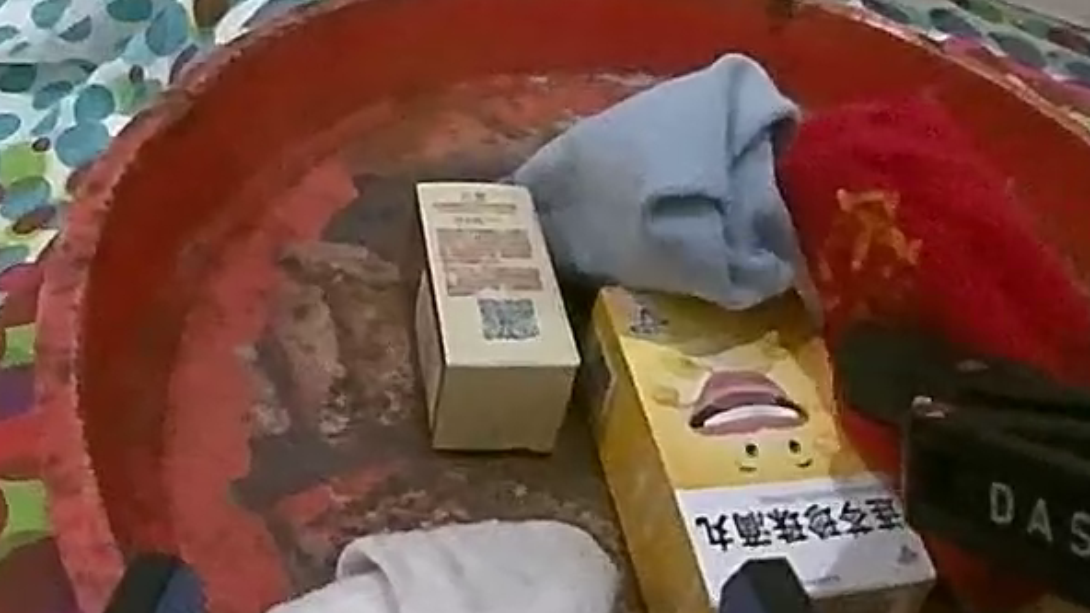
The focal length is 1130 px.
If the red sock near 939,219 had to be moved to sit on the centre marker, should it go left or right?
Answer:
left
Someone behind the camera has a finger on the grey-blue sock near 682,201. Should I tell them to slide it left or right to reach the red sock near 939,219?
Answer:
right
If each half of the frame held a separate inventory, which half's inventory, left or right, would be missing the yellow box near 728,459?
Answer:
left
